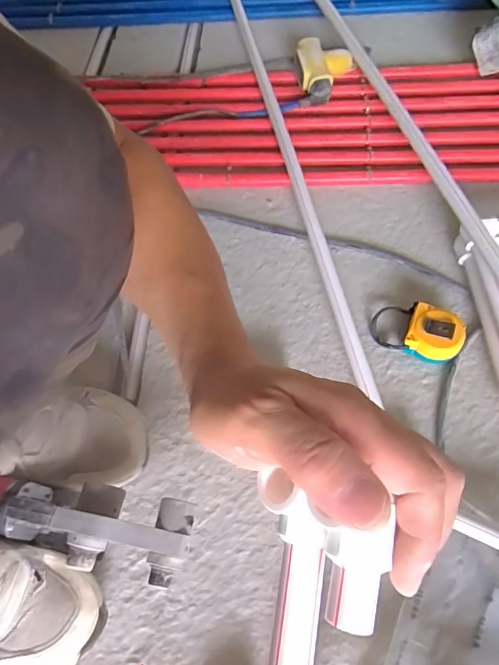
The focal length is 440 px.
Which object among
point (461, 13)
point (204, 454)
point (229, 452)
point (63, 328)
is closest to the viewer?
point (63, 328)

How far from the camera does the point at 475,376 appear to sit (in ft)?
1.741

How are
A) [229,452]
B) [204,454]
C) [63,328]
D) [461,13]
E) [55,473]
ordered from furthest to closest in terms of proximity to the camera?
[461,13] → [204,454] → [55,473] → [229,452] → [63,328]

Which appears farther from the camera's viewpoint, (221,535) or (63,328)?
(221,535)

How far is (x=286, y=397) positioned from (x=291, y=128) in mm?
640

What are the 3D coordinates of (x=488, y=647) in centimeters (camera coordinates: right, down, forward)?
(21.9, 28.9, 40.8)

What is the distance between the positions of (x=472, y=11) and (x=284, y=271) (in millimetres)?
696

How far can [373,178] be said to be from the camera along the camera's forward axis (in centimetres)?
67.7

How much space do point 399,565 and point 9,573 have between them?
0.378 metres

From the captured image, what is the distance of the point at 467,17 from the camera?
0.835m

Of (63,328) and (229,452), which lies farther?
(229,452)

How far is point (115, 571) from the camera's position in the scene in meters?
0.462

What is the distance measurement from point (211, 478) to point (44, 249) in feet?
1.318

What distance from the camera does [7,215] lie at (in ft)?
0.430

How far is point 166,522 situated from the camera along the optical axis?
0.392 metres

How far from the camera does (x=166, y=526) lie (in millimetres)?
391

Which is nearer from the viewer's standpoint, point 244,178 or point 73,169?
point 73,169

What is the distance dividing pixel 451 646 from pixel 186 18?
110.0 centimetres

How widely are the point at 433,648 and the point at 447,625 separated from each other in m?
0.024

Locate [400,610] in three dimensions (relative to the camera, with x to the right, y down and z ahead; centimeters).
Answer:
(14.4, 26.5, 42.4)

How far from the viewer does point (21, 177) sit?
0.131 meters

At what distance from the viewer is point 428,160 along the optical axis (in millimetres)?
591

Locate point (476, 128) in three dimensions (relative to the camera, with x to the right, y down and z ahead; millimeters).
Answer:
(362, -326, 709)
